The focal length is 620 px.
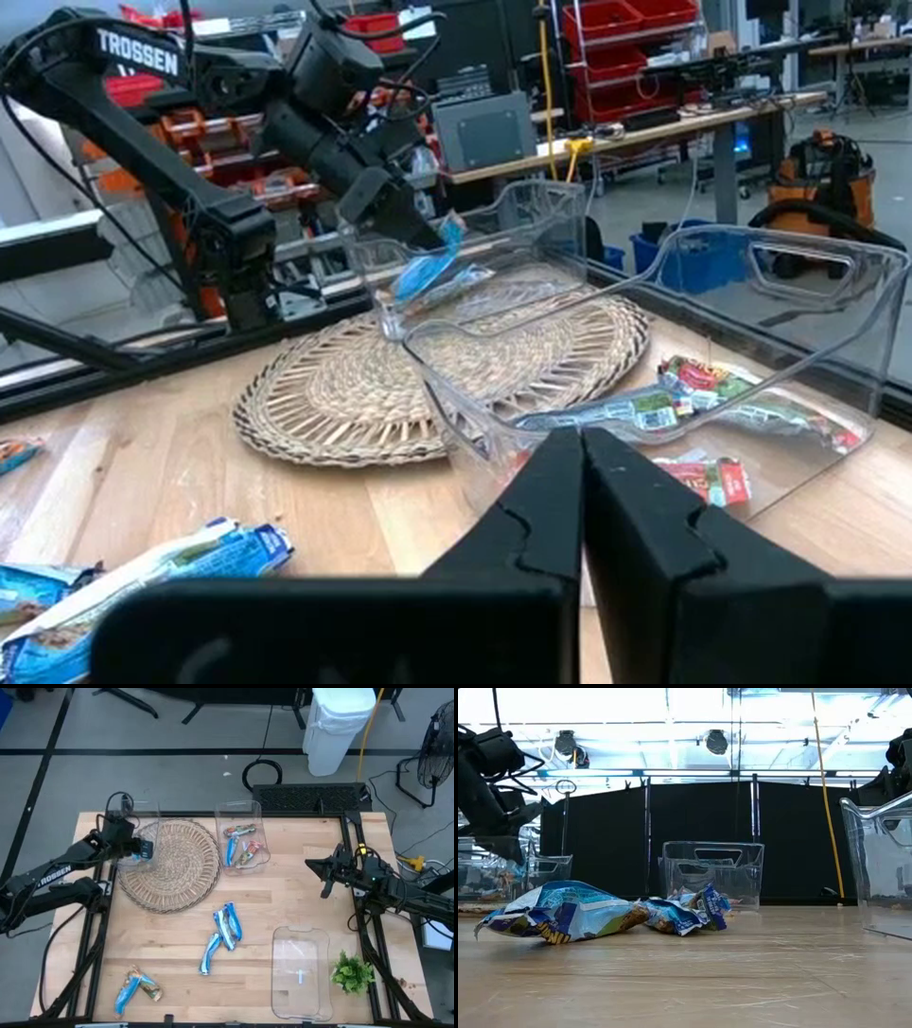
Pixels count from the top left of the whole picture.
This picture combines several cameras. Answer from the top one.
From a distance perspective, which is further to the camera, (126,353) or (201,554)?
(126,353)

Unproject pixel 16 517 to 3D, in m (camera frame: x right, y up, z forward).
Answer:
(-0.329, -0.133, 0.496)

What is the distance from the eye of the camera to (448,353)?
580mm

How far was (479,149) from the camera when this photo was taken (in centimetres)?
241.3

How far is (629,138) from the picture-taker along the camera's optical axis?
2.62 m

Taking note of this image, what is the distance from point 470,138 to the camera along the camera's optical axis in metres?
2.38

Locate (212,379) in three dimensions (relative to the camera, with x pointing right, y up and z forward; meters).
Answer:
(-0.256, -0.039, 0.680)

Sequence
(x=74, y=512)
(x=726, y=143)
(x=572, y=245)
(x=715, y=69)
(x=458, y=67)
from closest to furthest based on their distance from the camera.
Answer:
(x=74, y=512) → (x=572, y=245) → (x=726, y=143) → (x=715, y=69) → (x=458, y=67)

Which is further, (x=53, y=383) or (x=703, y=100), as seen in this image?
(x=703, y=100)

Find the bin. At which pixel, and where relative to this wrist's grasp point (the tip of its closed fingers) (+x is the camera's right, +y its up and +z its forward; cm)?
(426, 267), offset (-5.1, 9.8, 55.0)

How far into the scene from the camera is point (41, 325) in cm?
68.7

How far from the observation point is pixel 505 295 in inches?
27.31

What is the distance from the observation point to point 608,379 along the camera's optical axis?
1.515 feet

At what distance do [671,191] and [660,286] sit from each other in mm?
3922

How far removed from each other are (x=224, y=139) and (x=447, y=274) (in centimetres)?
198.4

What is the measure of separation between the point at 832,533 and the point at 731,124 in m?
3.21

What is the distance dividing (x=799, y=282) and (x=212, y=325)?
0.66m

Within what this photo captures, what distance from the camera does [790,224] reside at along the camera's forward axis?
266.9 cm
